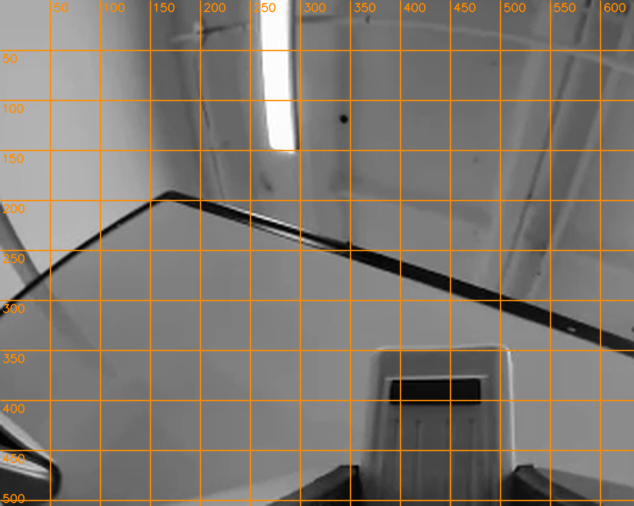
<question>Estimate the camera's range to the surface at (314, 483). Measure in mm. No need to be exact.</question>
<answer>83mm</answer>
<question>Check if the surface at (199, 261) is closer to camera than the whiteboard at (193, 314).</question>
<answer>no</answer>
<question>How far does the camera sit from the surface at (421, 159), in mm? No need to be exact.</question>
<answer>2031mm</answer>
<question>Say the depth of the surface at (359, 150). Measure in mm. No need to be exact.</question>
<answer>2275mm</answer>
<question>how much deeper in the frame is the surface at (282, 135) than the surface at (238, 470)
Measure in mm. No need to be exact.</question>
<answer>1670mm</answer>
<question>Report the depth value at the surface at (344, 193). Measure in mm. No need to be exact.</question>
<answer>2532mm</answer>
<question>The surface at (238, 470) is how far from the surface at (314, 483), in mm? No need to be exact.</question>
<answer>149mm</answer>
